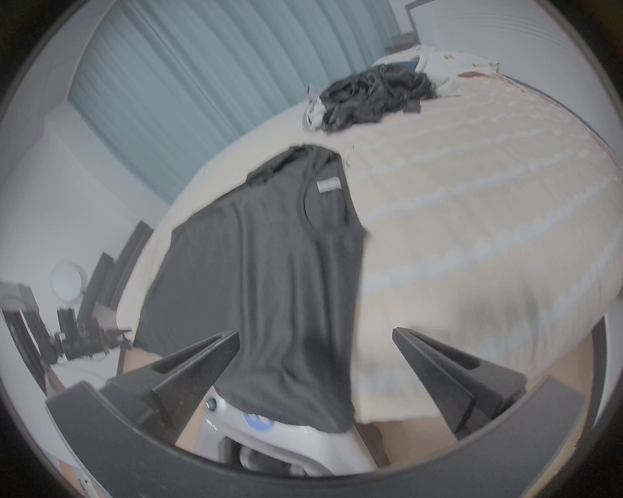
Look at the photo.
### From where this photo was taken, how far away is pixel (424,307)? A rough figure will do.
11 cm

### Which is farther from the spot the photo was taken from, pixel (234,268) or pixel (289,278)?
Pixel (234,268)

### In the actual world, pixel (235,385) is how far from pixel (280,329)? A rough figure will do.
9 cm

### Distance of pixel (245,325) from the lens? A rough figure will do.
18 cm

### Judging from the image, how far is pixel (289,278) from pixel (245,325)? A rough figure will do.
8 cm

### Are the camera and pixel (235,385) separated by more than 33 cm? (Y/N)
N

